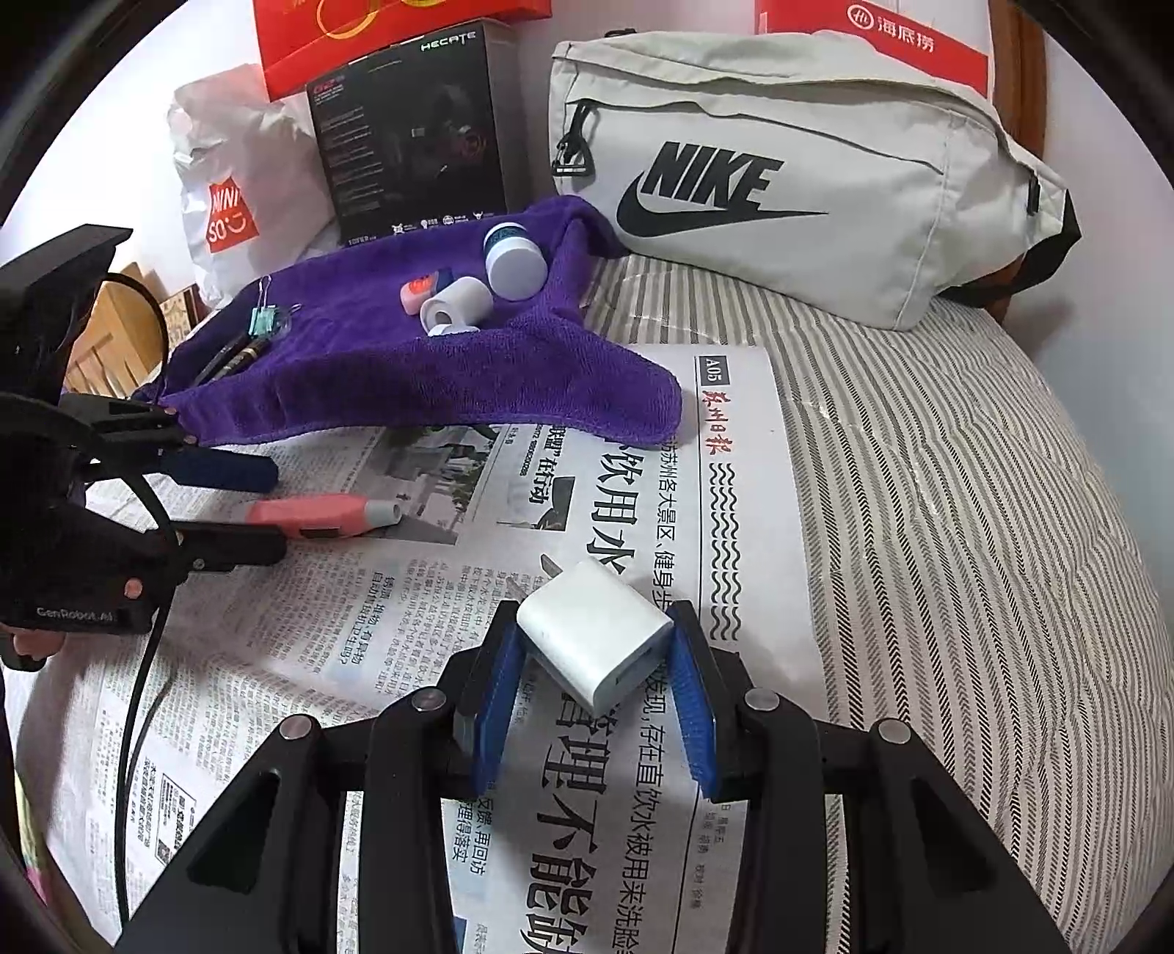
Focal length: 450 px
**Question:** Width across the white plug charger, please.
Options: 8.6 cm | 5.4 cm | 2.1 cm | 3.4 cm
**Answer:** 3.4 cm

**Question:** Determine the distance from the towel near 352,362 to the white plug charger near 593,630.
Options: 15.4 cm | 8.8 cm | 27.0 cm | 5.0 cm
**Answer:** 15.4 cm

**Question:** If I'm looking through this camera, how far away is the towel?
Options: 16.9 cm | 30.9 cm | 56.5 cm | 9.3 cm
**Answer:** 16.9 cm

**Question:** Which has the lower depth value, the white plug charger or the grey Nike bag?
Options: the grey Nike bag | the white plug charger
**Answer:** the white plug charger

